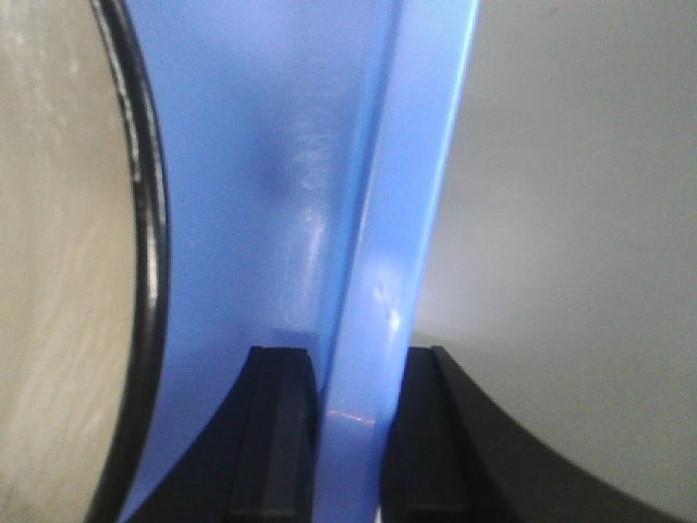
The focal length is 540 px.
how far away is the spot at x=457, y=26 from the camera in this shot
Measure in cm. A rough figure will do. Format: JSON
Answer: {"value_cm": 10}
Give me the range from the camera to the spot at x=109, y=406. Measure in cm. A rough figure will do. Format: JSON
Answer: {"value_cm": 12}
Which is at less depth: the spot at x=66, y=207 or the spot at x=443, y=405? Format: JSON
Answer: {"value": "spot at x=443, y=405"}
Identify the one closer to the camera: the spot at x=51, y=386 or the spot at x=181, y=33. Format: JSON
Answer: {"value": "spot at x=51, y=386"}
